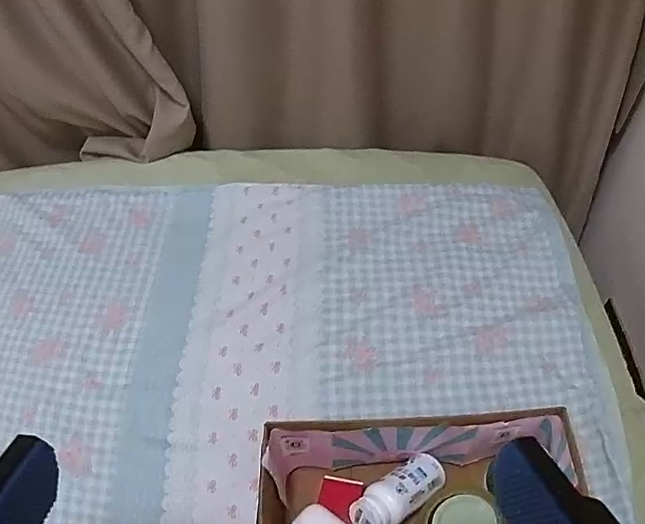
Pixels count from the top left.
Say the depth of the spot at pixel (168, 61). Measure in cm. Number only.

83.8

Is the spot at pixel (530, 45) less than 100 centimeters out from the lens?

Yep

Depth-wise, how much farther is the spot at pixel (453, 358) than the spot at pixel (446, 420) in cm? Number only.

15.0

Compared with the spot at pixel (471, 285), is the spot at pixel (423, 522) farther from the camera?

Nope

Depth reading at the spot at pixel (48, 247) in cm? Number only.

76.6

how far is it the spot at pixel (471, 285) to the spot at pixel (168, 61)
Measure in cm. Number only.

62.6

